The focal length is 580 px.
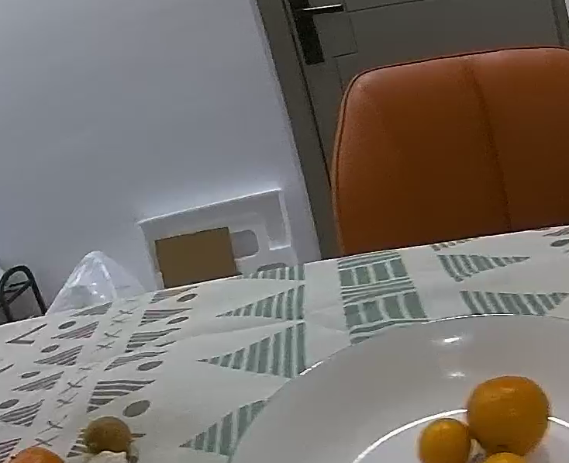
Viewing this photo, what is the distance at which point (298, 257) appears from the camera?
181.6cm

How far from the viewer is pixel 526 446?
223 millimetres

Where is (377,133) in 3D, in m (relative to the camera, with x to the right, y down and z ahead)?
(0.119, -0.127, 0.724)

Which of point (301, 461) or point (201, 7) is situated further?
point (201, 7)

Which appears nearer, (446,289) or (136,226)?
(446,289)

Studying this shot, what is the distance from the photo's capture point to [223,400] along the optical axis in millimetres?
332

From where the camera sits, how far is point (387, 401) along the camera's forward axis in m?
0.280

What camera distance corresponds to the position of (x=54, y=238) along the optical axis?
1.881 metres

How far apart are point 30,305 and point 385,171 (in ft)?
5.308

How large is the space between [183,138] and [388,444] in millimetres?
1575

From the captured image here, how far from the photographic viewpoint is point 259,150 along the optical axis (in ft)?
5.693

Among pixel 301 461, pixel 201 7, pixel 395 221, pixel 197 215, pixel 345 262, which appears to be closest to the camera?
pixel 301 461

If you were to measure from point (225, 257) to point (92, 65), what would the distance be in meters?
0.737

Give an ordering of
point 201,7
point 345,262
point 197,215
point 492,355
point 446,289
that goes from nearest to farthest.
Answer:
point 492,355
point 446,289
point 345,262
point 201,7
point 197,215

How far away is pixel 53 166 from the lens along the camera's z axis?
71.09 inches

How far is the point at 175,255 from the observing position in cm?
179.8

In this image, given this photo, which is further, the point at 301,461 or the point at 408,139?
the point at 408,139

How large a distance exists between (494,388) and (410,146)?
0.529 meters

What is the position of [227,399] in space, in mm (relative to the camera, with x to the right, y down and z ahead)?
(-33, 98, 331)

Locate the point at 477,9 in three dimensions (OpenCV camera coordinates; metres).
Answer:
(0.566, -0.660, 1.537)

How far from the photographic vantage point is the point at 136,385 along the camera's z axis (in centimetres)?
36.8

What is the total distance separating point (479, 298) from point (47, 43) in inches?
66.49

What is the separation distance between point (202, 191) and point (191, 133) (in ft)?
0.617
